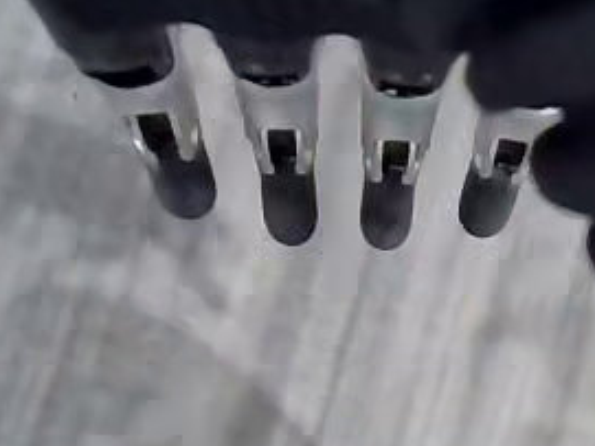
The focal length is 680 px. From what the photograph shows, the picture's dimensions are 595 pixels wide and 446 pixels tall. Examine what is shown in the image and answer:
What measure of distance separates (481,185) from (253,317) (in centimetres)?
40.6

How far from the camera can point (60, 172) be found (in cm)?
60.5

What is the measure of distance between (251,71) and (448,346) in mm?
486

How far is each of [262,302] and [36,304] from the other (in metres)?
0.181

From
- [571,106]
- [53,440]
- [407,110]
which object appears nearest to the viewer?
[571,106]

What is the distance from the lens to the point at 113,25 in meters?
0.097

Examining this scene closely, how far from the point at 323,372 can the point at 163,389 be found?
133mm

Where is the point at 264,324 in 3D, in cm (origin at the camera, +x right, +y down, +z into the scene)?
(-2.8, 8.5, 57.9)

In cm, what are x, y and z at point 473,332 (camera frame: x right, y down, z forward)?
(15.4, 9.4, 58.3)

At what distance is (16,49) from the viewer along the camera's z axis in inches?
24.60

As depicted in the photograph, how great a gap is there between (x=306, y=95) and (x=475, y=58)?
0.261 feet

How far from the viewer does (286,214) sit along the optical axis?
18.5cm

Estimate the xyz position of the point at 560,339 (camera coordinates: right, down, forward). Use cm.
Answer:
(23.6, 10.1, 58.7)

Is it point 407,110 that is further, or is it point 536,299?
point 536,299

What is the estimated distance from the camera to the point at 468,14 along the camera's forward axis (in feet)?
0.225

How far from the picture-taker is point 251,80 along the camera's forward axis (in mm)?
143

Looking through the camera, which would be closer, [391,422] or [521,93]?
[521,93]

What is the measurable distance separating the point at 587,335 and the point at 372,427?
0.701 ft

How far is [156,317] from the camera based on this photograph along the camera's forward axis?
0.580 metres

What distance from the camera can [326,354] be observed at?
57.5cm

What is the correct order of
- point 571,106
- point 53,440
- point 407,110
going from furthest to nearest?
point 53,440
point 407,110
point 571,106

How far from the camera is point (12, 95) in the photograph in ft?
2.022

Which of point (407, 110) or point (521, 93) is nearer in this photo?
point (521, 93)
